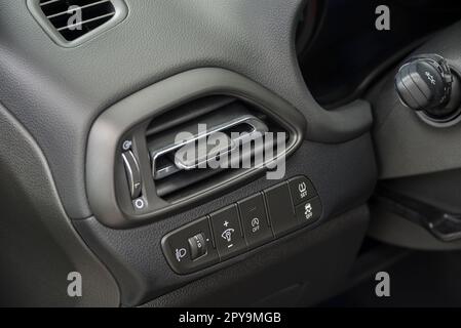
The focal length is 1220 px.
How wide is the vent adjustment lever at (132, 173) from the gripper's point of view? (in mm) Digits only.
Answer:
10
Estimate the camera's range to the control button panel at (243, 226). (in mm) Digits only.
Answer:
945
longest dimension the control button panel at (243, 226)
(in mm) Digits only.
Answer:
125
